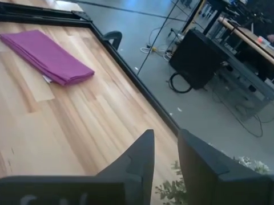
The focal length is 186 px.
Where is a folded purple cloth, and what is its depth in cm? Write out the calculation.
Position in the image: (47, 56)
Endpoints: (15, 33), (81, 82)
Apparent size = √((81 − 15)² + (82 − 33)²) = 82 px
Real size ≈ 22.8 cm
Depth = focal length × real size ÷ apparent size = 186 × 22.8 ÷ 82 = 51.7 cm
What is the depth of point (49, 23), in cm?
61.3
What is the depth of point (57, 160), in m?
0.350
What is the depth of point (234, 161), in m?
0.067
